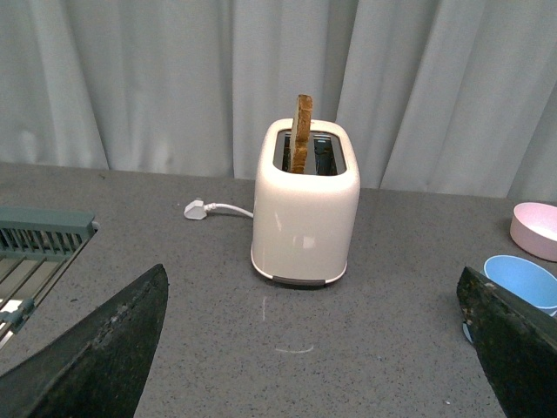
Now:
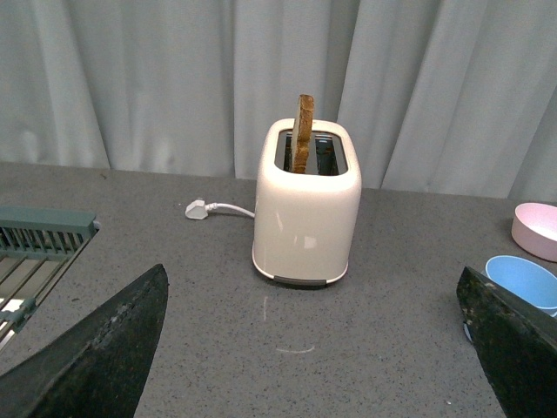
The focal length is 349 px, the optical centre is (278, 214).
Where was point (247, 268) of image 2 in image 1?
[246, 268]
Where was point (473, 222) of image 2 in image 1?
[471, 222]
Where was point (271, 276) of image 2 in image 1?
[270, 276]
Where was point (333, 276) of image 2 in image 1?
[332, 276]
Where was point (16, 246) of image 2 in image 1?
[15, 247]
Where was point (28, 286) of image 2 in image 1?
[26, 287]
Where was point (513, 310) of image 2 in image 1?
on the gripper
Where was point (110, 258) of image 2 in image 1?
[109, 258]
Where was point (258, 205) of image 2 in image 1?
[257, 206]
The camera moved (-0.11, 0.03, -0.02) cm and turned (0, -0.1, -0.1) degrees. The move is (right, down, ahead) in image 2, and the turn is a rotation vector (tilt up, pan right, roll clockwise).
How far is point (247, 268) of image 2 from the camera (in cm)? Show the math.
Match in image 1: (246, 268)
Lens distortion: small
Without the rotation = (246, 268) rotated by (0, 0.1, 0.1) degrees = (247, 268)
Parallax in x = 247 - 247 = 0 px, too small to triangulate
Depth: about 50.2 cm
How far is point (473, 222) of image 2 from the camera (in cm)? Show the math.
Match in image 1: (471, 222)
Lens distortion: small
Without the rotation = (471, 222) rotated by (0, 0.1, 0.1) degrees = (472, 222)
Parallax in x = 472 - 473 = -1 px, too small to triangulate
Depth: about 63.6 cm
